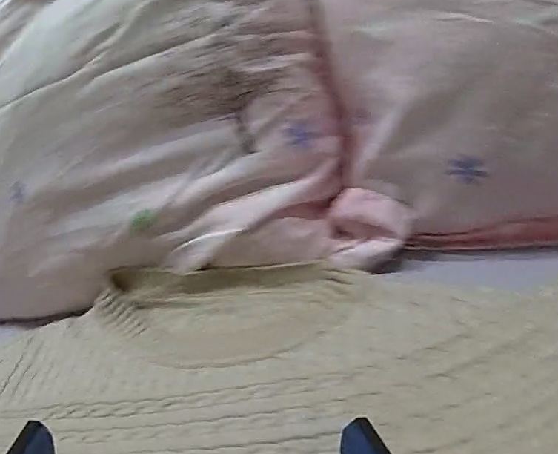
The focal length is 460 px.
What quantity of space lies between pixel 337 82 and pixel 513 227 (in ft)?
0.560

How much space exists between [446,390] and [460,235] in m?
0.136

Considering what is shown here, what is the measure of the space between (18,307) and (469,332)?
0.414 meters

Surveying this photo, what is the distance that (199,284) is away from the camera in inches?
14.21

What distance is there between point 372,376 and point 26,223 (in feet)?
1.016

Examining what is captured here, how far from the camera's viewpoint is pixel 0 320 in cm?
43.7

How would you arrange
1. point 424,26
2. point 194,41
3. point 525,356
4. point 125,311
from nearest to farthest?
point 525,356, point 424,26, point 194,41, point 125,311

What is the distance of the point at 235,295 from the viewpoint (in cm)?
35.2

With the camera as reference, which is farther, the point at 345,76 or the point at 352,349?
the point at 345,76

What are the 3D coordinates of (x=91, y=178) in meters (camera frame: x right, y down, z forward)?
(-0.147, -0.043, 0.341)

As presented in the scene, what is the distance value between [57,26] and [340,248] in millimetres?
288

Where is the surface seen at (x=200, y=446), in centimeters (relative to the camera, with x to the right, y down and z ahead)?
(-4.4, 12.8, 24.2)

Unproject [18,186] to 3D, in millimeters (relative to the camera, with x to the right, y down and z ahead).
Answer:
(-220, -43, 346)

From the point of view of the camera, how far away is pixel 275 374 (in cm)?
27.7

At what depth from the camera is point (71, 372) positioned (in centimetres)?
33.4

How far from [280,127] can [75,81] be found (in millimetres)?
162

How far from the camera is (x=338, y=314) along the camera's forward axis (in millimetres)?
307

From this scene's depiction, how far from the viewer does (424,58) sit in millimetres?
272

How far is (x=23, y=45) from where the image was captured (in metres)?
0.321

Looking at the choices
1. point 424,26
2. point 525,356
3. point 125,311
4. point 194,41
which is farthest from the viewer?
point 125,311

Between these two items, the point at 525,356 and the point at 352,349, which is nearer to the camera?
the point at 525,356

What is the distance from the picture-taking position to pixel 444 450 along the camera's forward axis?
199mm

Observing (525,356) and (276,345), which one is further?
(276,345)
